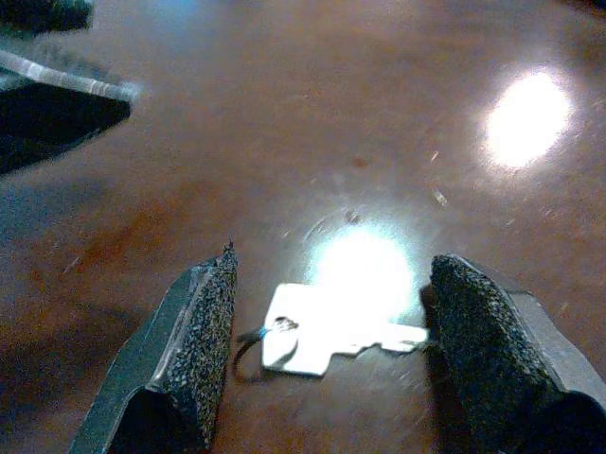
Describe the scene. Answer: A pale, shiny key lies on a glossy brown surface between two dark, rough-textured gripper fingers. Bright light reflects off the surface in two spots. A blurry dark object with a lighter stripe sits at the upper left.
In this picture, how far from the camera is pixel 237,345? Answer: 10.0 centimeters
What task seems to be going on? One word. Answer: Grasping
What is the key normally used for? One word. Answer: Unlocking
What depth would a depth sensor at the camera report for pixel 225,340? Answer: 9.3 centimeters
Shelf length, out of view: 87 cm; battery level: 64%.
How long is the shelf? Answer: The shelf is 87 cm long.
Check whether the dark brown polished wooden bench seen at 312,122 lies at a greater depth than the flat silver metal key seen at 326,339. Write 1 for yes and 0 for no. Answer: 1
